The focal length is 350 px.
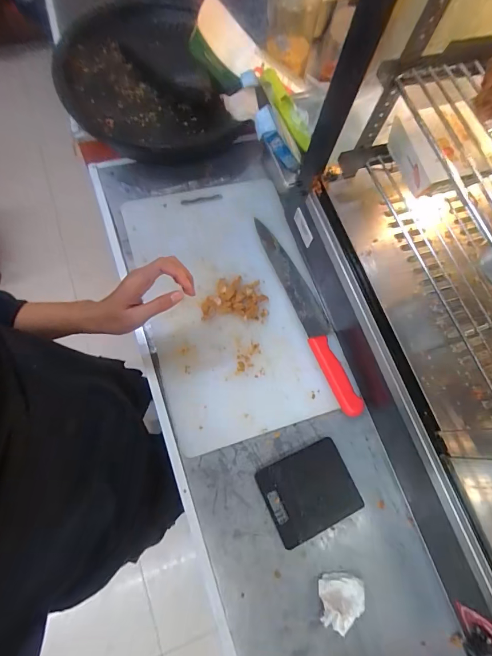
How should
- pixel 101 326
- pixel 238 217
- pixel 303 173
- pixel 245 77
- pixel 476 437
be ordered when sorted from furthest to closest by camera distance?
1. pixel 238 217
2. pixel 303 173
3. pixel 245 77
4. pixel 476 437
5. pixel 101 326

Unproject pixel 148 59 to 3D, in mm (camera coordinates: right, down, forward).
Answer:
(-170, -470, 615)

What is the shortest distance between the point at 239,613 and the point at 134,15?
1018 mm

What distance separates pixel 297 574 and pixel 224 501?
128 mm

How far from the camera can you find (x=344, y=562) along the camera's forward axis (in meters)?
0.476

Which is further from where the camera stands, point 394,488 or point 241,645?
point 394,488

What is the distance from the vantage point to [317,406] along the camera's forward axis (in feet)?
1.752

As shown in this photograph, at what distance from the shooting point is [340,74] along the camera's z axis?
0.403m

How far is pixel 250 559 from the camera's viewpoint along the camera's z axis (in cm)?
46.1

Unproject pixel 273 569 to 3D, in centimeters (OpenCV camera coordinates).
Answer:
(3.5, 31.3, 45.6)

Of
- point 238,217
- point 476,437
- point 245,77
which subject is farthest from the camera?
point 238,217

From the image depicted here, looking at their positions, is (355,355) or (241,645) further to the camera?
(355,355)

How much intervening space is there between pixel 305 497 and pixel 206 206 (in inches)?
19.75

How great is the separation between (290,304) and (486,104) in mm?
337

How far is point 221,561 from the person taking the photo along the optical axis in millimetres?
459

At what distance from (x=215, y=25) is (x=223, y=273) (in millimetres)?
450

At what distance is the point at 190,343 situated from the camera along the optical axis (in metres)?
0.536

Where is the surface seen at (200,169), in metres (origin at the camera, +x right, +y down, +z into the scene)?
(-0.082, -0.284, 0.627)

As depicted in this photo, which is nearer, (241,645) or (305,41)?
(241,645)

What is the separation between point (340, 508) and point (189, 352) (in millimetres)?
307

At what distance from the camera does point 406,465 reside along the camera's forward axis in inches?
21.11

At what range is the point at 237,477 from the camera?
0.492 meters

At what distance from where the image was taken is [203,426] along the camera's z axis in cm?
50.8
